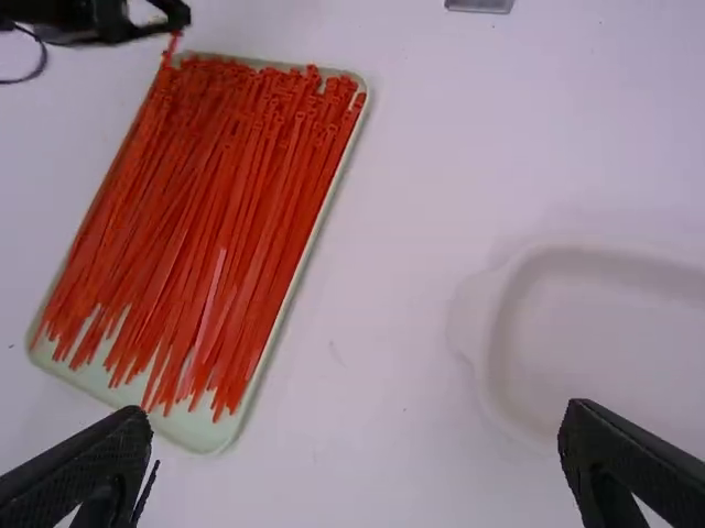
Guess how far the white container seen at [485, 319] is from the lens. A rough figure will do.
The distance between the camera and the white container seen at [485, 319] comes out to 291 mm.
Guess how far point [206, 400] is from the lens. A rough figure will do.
The distance between the camera and point [206, 400] comes out to 371 mm.
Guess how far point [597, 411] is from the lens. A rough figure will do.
The distance between the camera and point [597, 411] comes out to 83 mm.
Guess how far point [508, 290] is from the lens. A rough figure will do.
The distance between the camera and point [508, 290] comes out to 300 mm.
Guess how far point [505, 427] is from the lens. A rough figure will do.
The distance between the camera and point [505, 427] comes out to 271 mm.
